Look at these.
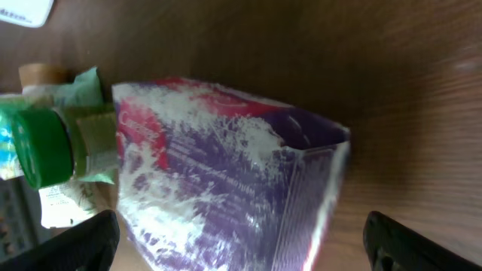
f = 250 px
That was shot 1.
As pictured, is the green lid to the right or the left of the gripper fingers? Left
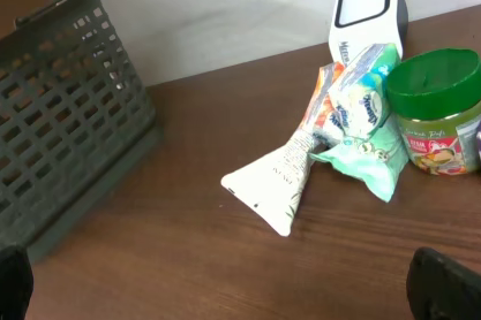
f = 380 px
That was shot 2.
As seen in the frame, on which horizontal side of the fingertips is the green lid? Right
